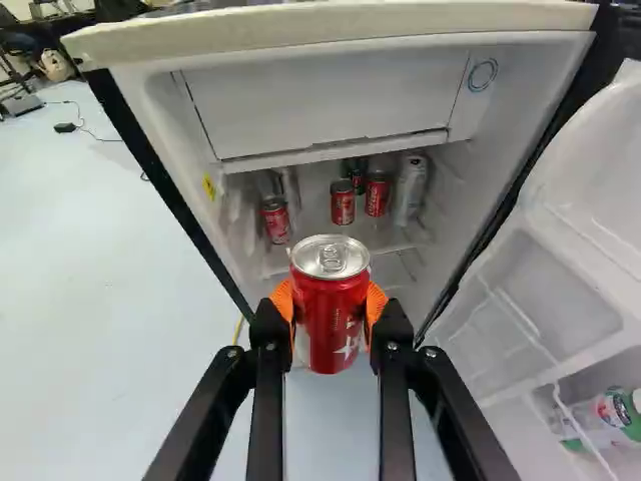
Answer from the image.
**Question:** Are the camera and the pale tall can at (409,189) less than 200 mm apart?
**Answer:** nope

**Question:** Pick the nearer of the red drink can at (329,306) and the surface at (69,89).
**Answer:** The red drink can at (329,306) sits closer.

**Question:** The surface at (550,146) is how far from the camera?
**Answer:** The surface at (550,146) sits about 212 mm away.

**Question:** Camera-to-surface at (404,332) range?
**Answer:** Around 136 mm.

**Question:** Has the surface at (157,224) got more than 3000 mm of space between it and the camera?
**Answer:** nope

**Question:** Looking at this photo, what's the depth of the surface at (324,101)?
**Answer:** It's about 286 mm away.

